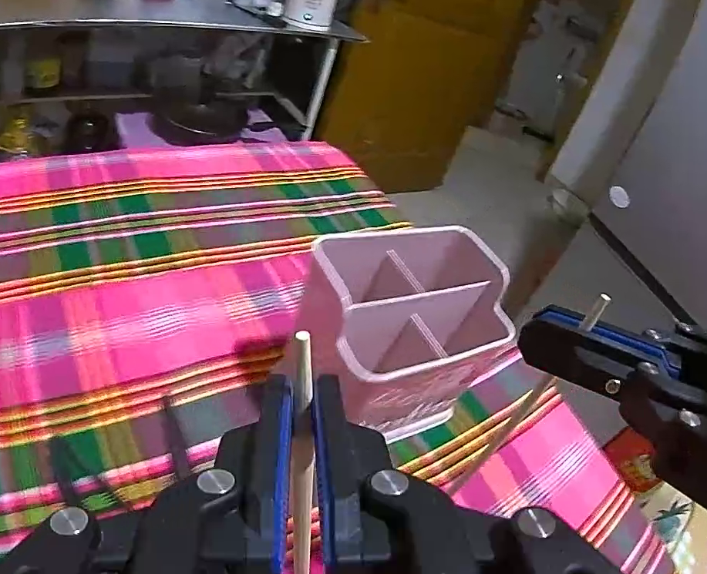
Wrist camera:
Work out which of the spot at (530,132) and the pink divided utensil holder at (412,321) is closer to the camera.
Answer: The pink divided utensil holder at (412,321).
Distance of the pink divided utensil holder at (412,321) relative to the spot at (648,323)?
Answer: 39.2 inches.
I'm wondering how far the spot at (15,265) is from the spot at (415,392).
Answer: 14.6 inches.
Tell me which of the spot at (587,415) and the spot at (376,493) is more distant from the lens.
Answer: The spot at (587,415).
